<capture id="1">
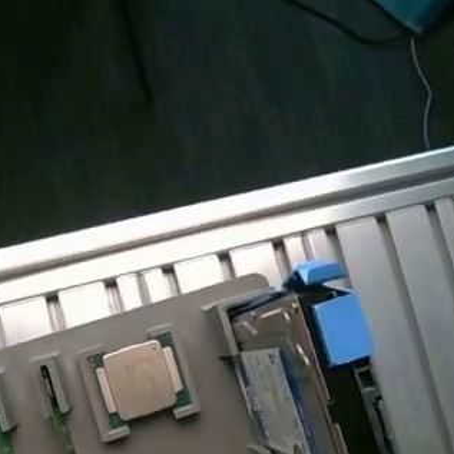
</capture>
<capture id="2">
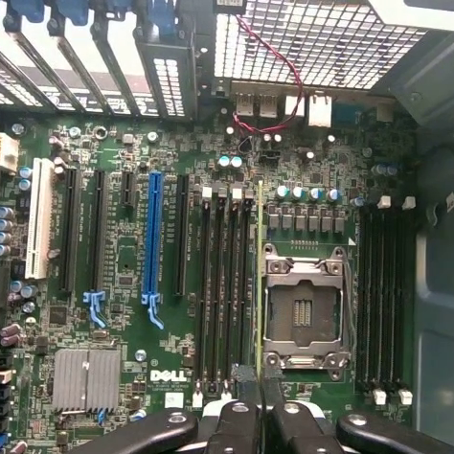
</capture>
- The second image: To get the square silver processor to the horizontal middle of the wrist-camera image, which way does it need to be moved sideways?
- right
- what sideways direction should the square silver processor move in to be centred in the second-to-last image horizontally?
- right
